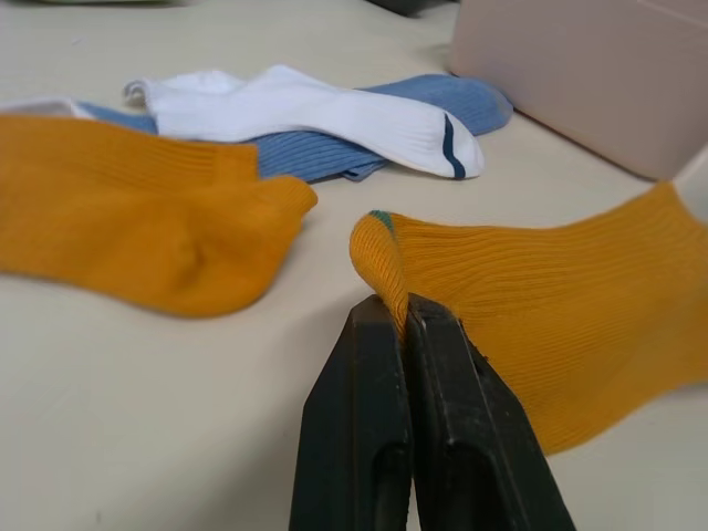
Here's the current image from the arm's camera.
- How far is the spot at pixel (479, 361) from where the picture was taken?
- 7.0 centimeters
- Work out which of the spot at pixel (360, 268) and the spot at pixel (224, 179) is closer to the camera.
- the spot at pixel (360, 268)
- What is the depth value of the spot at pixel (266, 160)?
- 22.4 centimeters
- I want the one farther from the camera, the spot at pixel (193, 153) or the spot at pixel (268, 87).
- the spot at pixel (268, 87)
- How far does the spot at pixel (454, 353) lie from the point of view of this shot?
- 7.0 centimeters
